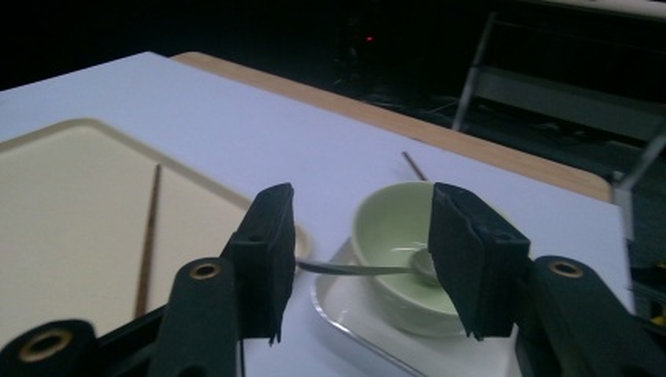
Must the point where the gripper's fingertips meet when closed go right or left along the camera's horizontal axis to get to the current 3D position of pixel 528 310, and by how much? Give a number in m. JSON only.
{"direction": "right", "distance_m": 0.029}

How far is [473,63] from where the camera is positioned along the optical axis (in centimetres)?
151.0

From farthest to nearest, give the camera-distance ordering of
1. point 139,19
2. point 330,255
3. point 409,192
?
point 139,19 → point 330,255 → point 409,192

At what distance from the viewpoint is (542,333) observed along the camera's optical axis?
61 mm

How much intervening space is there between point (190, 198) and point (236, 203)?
0.159ft

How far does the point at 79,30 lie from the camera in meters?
0.85

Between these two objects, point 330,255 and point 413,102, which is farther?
point 413,102

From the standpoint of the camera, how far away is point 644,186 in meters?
1.54

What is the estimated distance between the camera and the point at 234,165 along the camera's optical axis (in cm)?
39.3

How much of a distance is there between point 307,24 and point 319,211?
4.882 feet

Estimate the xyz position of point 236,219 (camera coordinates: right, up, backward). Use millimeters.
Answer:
(-91, -29, -324)

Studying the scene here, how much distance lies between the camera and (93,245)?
291 mm

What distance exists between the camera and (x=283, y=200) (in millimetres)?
87

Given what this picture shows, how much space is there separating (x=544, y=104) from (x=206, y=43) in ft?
4.68

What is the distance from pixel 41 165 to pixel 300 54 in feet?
4.71

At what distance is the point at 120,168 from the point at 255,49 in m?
1.23

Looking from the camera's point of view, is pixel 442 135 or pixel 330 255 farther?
pixel 442 135

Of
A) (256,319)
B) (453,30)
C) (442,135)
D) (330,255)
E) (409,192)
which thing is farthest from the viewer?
(453,30)

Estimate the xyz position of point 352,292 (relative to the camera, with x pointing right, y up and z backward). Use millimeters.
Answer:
(16, -83, -269)

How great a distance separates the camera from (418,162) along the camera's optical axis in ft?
1.38

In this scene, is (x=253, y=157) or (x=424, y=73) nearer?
(x=253, y=157)

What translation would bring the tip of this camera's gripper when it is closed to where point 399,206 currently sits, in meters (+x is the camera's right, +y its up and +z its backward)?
(0.046, -0.008, -0.167)

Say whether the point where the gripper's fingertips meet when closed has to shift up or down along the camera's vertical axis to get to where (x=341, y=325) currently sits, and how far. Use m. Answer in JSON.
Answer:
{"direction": "down", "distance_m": 0.088}

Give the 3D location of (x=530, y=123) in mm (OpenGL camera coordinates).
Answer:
(1077, 354, -1850)

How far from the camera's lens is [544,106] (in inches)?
59.01

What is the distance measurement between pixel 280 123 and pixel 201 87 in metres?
0.17

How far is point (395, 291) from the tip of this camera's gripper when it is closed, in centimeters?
10.3
